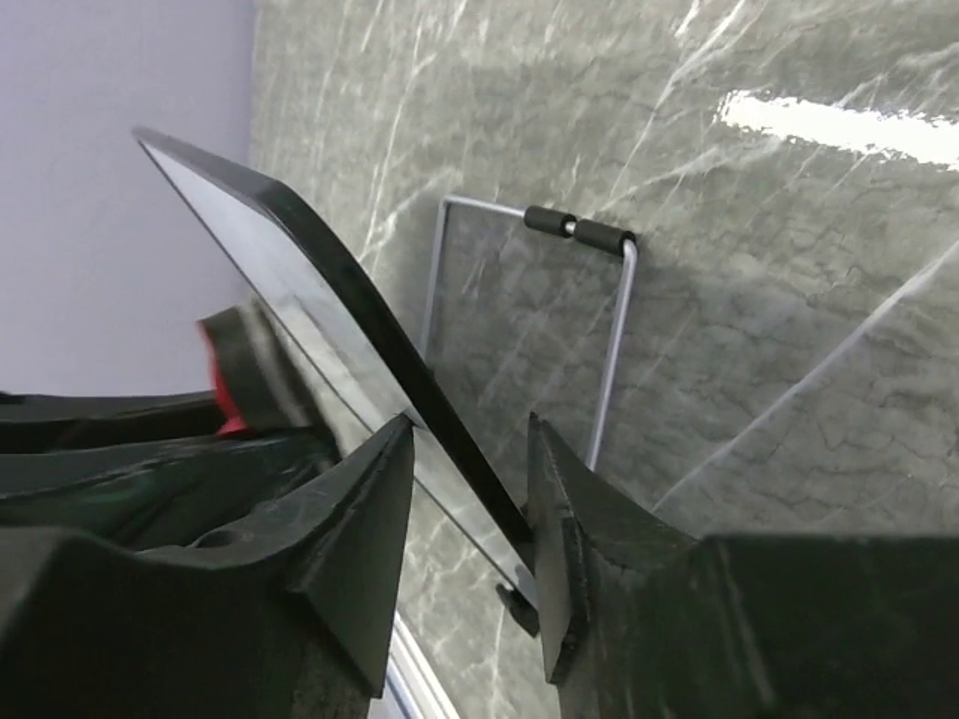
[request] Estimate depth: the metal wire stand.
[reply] 23.2 centimeters
